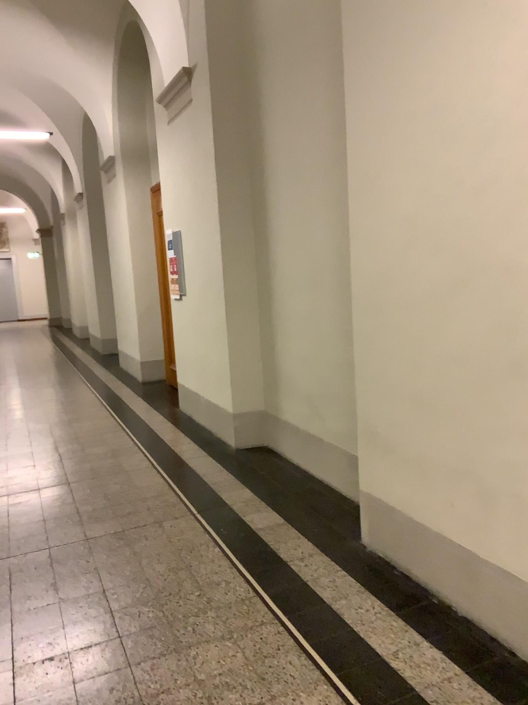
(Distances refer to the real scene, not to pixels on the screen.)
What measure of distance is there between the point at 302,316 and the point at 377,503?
1.48 m

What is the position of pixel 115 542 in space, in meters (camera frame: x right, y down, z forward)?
(-0.79, 1.06, 3.16)

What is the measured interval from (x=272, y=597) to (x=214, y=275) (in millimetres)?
2787

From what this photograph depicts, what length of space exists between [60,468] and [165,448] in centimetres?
83

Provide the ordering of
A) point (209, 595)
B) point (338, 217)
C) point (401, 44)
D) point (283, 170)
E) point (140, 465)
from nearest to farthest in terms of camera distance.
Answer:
point (401, 44) < point (209, 595) < point (338, 217) < point (283, 170) < point (140, 465)

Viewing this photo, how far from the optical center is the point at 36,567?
2.95 metres

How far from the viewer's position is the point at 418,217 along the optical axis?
7.79ft

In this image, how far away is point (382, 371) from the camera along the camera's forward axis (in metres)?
2.74

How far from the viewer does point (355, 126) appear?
269cm

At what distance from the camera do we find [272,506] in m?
3.55

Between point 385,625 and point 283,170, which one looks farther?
point 283,170

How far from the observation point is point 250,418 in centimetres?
468

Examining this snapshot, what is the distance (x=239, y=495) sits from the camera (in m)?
3.75

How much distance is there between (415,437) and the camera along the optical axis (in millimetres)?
2551

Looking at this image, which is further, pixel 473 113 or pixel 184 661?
pixel 184 661

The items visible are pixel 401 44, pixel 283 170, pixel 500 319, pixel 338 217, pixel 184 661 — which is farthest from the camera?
pixel 283 170

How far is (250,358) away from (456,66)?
2.88 metres

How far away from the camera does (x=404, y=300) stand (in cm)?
252

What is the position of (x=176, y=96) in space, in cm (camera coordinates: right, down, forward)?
(-73, -207, 491)

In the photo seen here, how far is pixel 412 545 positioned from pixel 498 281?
1.29 meters

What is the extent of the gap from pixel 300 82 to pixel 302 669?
10.4ft

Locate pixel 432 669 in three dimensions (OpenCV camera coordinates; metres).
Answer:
(0.59, 1.14, 2.06)

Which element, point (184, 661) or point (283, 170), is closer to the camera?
point (184, 661)
